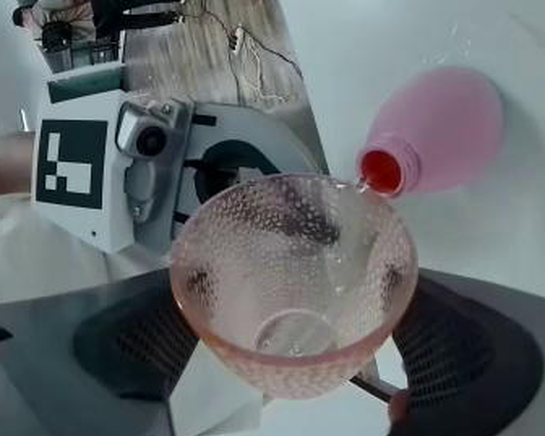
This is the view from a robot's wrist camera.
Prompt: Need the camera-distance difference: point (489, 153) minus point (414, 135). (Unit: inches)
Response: 0.9 inches

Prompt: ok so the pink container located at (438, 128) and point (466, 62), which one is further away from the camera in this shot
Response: point (466, 62)

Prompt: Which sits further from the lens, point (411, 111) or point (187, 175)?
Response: point (187, 175)

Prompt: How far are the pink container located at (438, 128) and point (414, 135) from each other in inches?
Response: 0.7 inches

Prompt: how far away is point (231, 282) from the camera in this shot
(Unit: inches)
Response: 4.2 inches

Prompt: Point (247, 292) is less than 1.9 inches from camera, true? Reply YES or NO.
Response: NO

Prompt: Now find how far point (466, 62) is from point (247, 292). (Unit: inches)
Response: 9.2 inches

